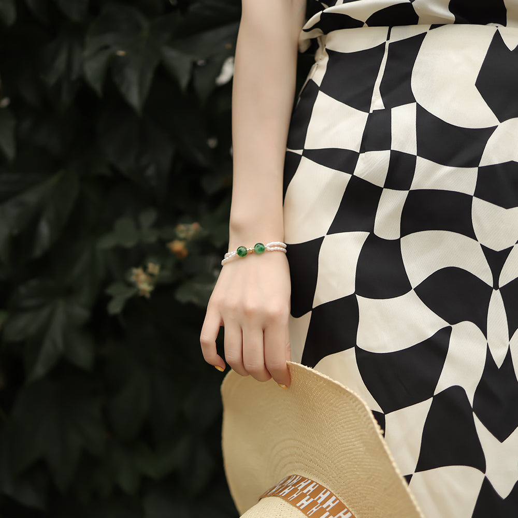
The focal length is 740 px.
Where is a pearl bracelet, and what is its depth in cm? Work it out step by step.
Location: (255, 249)
Edge pixels: (221, 261), (285, 244)
Size in pixels = √((285 - 221)² + (261 - 244)²) = 66 px
Physical size ≈ 6.4 cm
Depth = focal length × physical size / size in pixels = 740 × 6.4 / 66 = 71.8 cm
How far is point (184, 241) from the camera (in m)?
1.038
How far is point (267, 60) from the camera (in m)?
0.739
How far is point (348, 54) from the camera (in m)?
0.737
